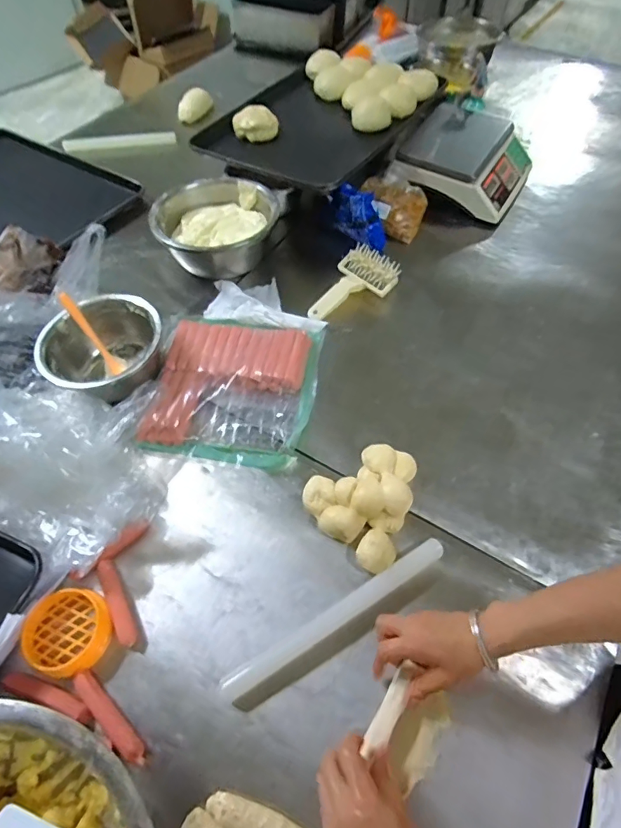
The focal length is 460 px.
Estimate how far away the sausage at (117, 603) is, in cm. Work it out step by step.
Edge pixels: (104, 559), (131, 648)
Real span ≈ 11.9 cm
Span in the image = sqrt((131 - 104)^2 + (648 - 559)^2) = 93 px
Distance from the camera = focal length * real span / span in the image = 460 * 11.9 / 93 = 58.9 cm
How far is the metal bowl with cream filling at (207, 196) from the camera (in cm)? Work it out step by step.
Edge pixels: (148, 214), (280, 214)
Real span ≈ 27.2 cm
Span in the image = 280 - 148 = 132 px
Distance from the camera = focal length * real span / span in the image = 460 * 27.2 / 132 = 94.8 cm
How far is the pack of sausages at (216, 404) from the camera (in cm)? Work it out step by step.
Edge pixels: (158, 380), (312, 405)
Real span ≈ 26.1 cm
Span in the image = sqrt((312 - 158)^2 + (405 - 380)^2) = 156 px
Distance from the camera = focal length * real span / span in the image = 460 * 26.1 / 156 = 77.0 cm
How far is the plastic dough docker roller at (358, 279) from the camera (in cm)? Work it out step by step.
Edge pixels: (367, 245), (320, 320)
Real span ≈ 17.2 cm
Span in the image = sqrt((367 - 320)^2 + (320 - 245)^2) = 89 px
Distance from the camera = focal length * real span / span in the image = 460 * 17.2 / 89 = 88.9 cm
